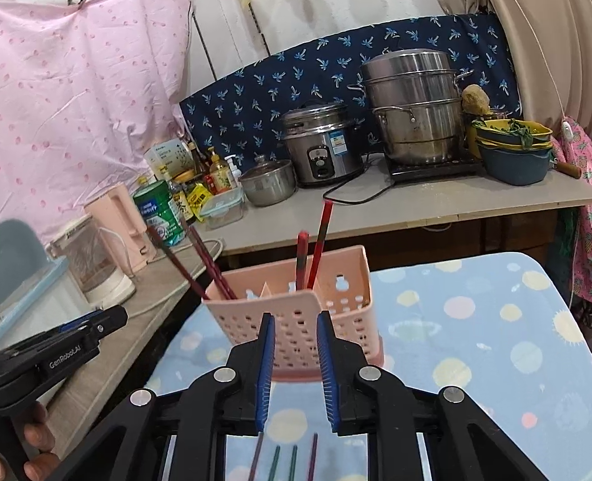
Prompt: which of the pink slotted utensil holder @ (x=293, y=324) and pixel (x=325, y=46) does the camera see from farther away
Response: pixel (x=325, y=46)

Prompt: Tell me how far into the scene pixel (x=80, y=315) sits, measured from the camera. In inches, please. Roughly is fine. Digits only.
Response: 15

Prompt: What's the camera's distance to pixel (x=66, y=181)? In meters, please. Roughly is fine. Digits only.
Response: 0.60

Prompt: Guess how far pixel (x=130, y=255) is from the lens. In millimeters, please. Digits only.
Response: 667

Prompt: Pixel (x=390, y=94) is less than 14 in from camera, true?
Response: Nope

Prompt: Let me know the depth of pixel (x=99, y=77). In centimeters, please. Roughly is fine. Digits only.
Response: 71

